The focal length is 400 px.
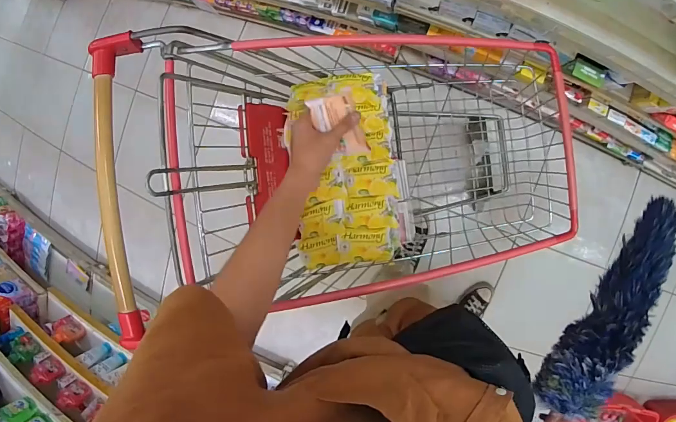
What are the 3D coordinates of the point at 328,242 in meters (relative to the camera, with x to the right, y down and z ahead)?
(-0.017, 0.056, 0.702)

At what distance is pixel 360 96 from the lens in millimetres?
646

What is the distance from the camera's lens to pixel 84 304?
1.305 m

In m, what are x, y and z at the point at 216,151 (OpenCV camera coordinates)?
(-0.403, -0.190, 1.252)

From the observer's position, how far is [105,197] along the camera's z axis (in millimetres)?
445

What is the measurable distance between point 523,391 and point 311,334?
3.603ft

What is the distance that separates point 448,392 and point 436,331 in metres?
0.083

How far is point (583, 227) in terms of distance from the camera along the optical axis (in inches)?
46.28

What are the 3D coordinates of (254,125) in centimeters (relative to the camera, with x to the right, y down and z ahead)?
(-13.9, -13.9, 63.6)

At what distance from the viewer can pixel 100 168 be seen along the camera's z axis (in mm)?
441

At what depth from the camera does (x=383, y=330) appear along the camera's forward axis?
497mm

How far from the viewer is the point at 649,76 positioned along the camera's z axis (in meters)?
0.449

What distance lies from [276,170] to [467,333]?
0.418 meters

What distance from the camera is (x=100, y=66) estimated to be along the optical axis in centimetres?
42.8

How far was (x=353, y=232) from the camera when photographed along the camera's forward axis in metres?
0.690

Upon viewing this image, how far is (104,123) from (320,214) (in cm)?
39.6

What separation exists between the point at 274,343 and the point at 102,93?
1.099 meters
